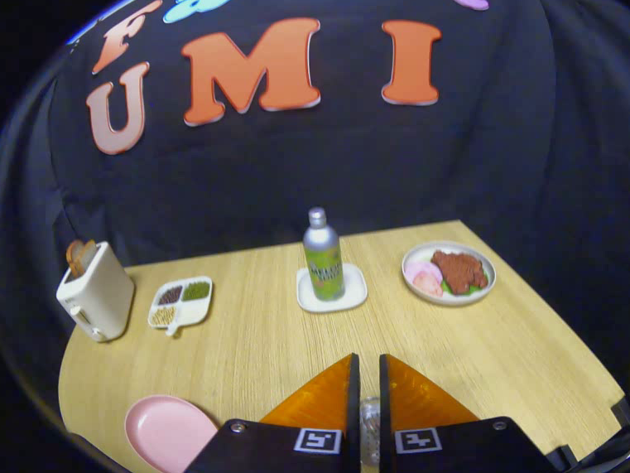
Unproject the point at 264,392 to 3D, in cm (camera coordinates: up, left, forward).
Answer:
(-27.4, 9.3, 35.6)

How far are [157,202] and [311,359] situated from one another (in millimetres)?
704

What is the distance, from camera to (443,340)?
1.276ft

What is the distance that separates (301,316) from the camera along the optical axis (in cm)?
50.3

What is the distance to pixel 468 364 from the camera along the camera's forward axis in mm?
331

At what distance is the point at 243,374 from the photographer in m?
0.392

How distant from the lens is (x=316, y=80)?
22.45 inches

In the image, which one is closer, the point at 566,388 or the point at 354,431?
the point at 354,431

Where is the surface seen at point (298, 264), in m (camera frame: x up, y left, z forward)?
(-0.079, 0.042, 0.667)

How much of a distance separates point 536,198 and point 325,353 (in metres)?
0.660

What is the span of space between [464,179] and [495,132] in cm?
19.8

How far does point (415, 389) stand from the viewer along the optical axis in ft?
0.297

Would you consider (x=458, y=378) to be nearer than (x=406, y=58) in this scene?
Yes

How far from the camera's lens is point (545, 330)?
1.101 feet

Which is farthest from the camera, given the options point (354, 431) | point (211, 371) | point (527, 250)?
point (527, 250)

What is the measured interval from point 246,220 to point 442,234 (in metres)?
0.570

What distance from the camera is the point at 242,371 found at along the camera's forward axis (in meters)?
0.398

